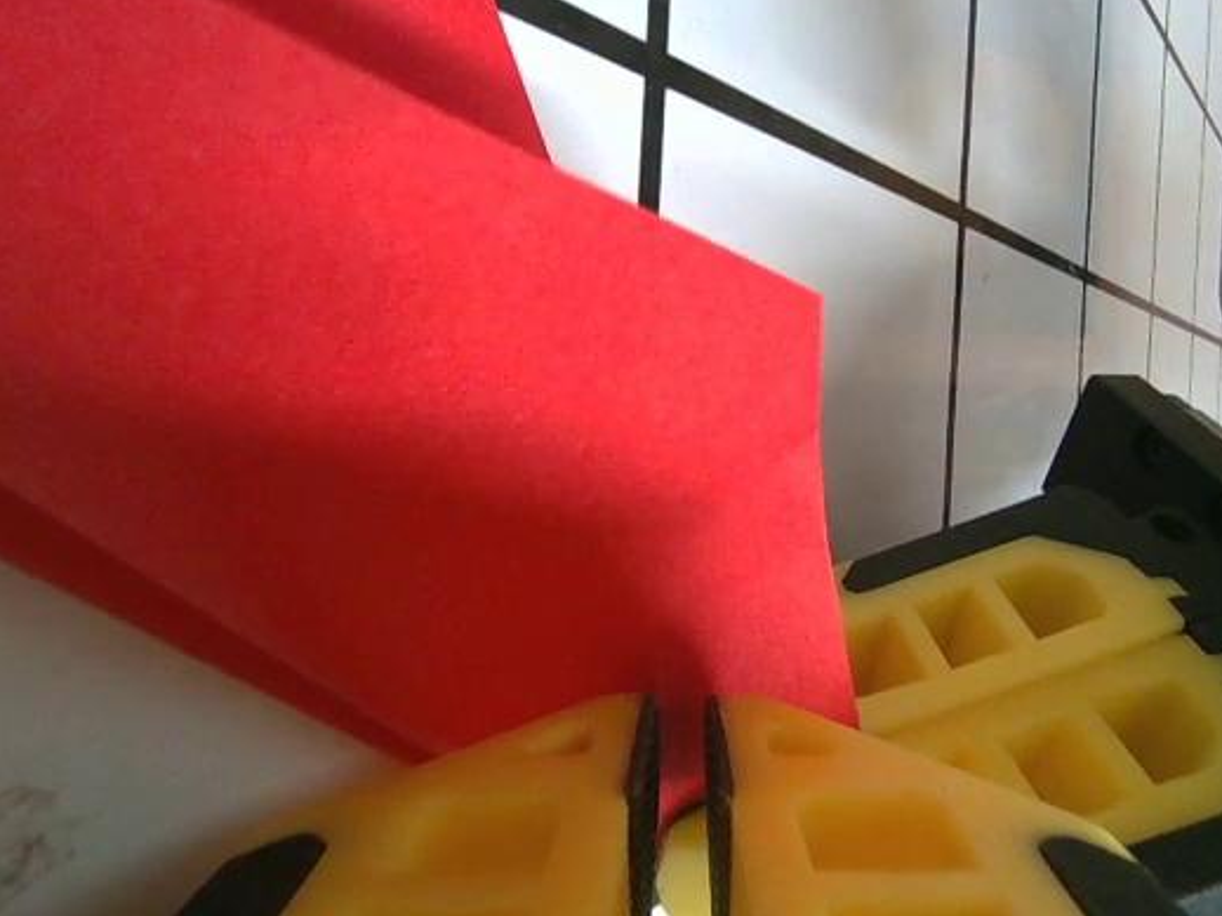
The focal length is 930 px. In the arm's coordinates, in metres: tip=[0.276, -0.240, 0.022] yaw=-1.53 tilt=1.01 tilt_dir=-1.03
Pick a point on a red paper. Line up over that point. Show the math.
Red paper: pixel (373, 408)
Spot straight below the gripper: (575, 704)
Offset right in the image ~ -0.033 m
Offset up in the image ~ 0.034 m
Image right, in the arm's axes = (cos(yaw), sin(yaw)) = (cos(-1.53), sin(-1.53)) = (0.041, -0.999)
Image up, in the arm's axes = (-sin(yaw), cos(yaw)) = (0.999, 0.041)
Move = offset right * image right + offset up * image up = -0.033 * (0.041, -0.999) + 0.034 * (0.999, 0.041) = (0.033, 0.034) m
Goal = tip + move = (0.276, -0.240) + (0.033, 0.034) = (0.309, -0.206) m
Distance to move = sqrt(0.033**2 + 0.034**2) = 0.047 m
Lined up before the move (within 0.02 m)? 0.047 >= 0.02, so no
